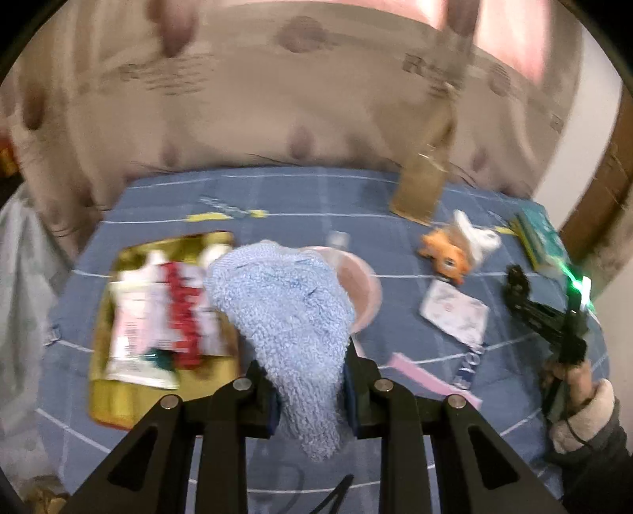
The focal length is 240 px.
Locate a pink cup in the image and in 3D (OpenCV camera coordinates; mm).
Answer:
(362, 292), at (49, 19, 230)

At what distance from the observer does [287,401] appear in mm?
85

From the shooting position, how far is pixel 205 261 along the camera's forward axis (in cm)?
28.0

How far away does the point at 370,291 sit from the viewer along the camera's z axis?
218mm

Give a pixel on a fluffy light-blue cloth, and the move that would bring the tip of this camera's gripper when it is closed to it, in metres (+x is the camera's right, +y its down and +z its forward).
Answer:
(283, 317), offset (-0.011, -0.017, -0.034)

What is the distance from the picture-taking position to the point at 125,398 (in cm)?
19.0

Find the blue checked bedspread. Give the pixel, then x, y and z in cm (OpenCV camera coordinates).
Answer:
(277, 197), at (-6.1, -13.3, 41.3)

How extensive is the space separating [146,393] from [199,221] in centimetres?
27.9

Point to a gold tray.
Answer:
(115, 402)

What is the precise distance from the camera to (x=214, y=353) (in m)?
0.226

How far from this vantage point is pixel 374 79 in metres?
0.333

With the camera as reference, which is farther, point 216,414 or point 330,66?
point 330,66

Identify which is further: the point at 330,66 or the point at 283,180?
the point at 283,180

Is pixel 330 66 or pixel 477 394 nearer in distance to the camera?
pixel 477 394

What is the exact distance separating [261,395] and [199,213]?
0.385 m

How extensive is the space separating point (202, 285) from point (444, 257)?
1.030ft

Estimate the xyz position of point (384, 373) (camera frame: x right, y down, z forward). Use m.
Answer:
(0.078, 0.109, 0.237)

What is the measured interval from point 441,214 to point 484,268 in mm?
141

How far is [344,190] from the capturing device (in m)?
0.437

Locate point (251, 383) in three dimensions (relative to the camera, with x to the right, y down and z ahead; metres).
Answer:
(-0.022, 0.040, 0.078)

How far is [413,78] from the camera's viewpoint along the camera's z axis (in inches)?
12.52
